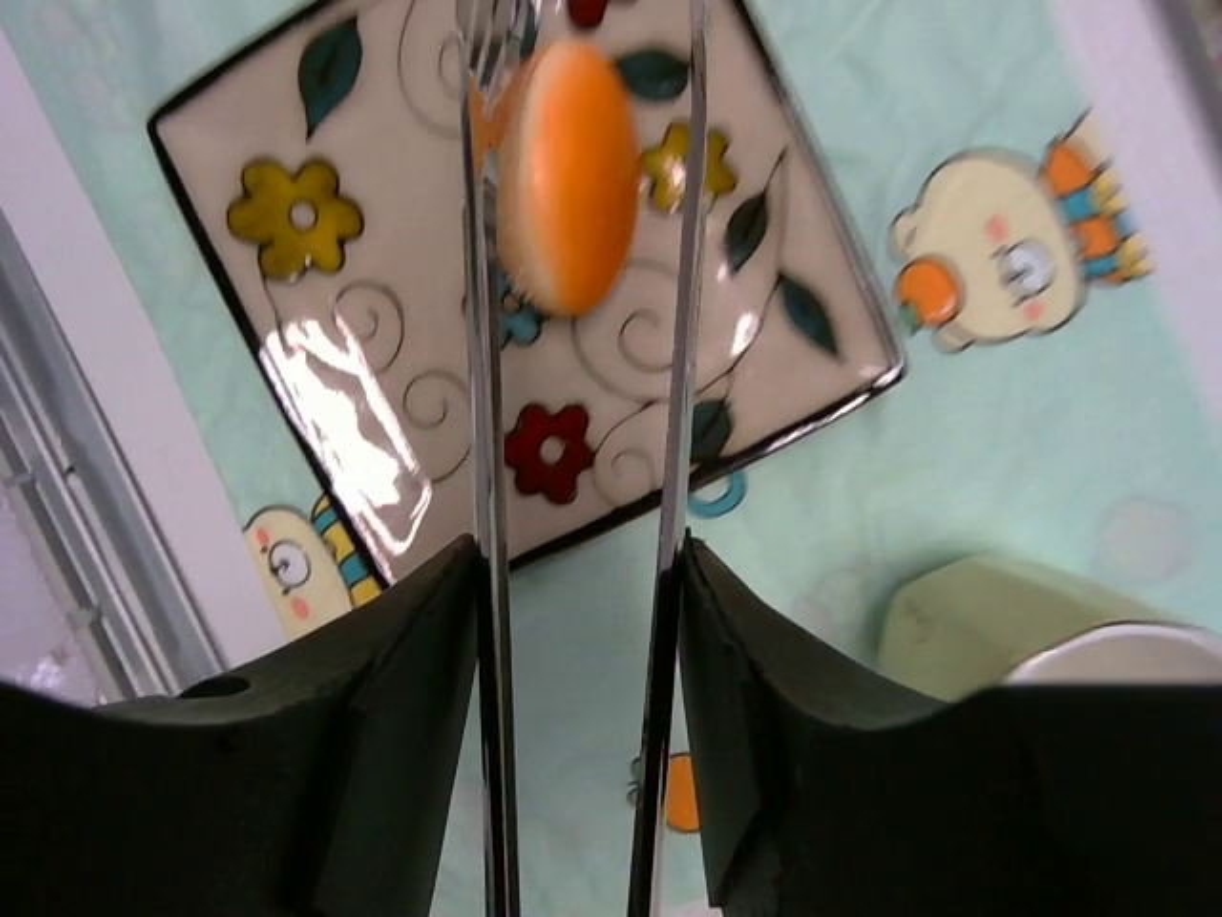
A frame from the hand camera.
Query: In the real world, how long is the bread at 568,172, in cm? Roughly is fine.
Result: The estimated length of the bread at 568,172 is 8cm.
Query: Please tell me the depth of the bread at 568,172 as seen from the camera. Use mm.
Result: The distance from the camera to the bread at 568,172 is 223mm.
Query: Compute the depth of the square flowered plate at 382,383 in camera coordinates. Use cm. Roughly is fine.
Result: The distance from the camera to the square flowered plate at 382,383 is 29cm.
